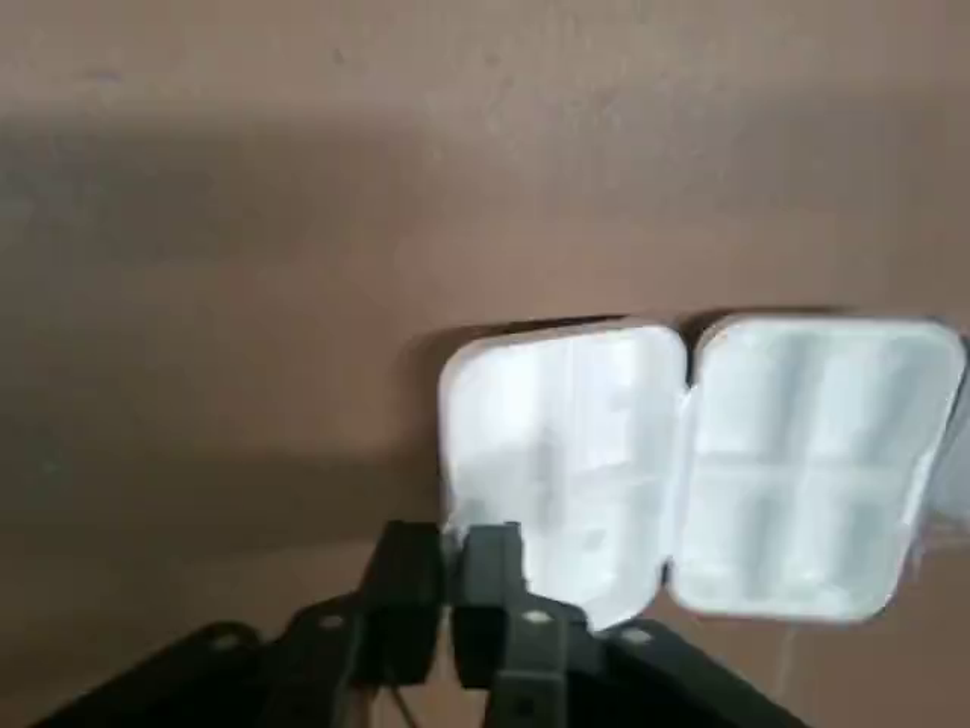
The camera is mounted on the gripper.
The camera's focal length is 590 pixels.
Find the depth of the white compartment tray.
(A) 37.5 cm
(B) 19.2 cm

(B) 19.2 cm

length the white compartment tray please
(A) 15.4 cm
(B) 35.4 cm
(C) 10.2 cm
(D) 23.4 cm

(A) 15.4 cm

